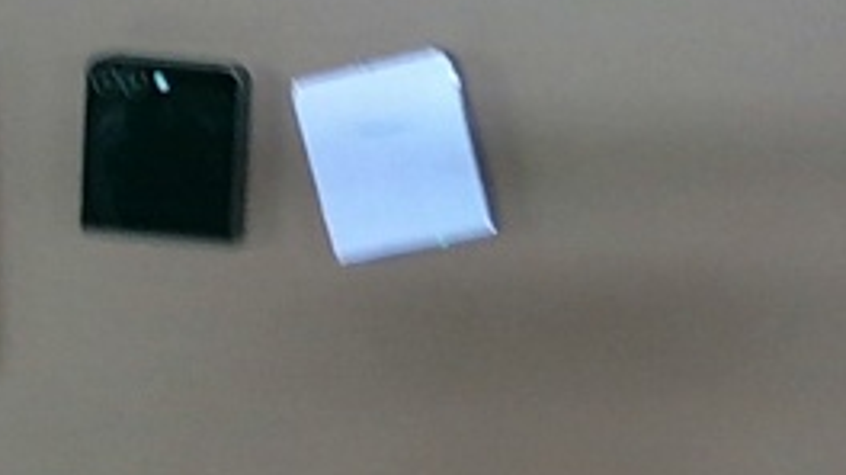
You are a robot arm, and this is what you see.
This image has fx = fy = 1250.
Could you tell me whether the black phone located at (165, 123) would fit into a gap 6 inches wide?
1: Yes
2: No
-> 1
